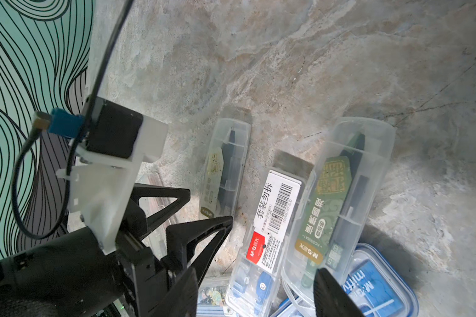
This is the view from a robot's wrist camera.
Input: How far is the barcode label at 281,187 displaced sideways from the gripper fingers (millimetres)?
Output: 25 millimetres right.
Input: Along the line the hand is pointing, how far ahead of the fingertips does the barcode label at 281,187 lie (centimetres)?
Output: 9.1 centimetres.
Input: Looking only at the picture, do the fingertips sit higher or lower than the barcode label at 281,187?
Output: Lower.
